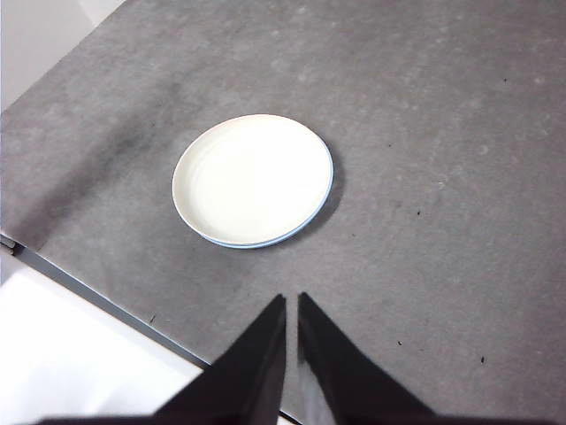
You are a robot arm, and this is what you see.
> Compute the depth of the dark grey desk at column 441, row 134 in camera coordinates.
20.1 inches
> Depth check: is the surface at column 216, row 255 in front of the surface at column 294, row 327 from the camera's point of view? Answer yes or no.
no
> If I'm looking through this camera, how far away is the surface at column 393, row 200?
18.7 inches
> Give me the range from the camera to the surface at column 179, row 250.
19.9 inches
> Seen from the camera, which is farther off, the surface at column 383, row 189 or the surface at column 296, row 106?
the surface at column 296, row 106
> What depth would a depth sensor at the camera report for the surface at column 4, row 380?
18.1 inches
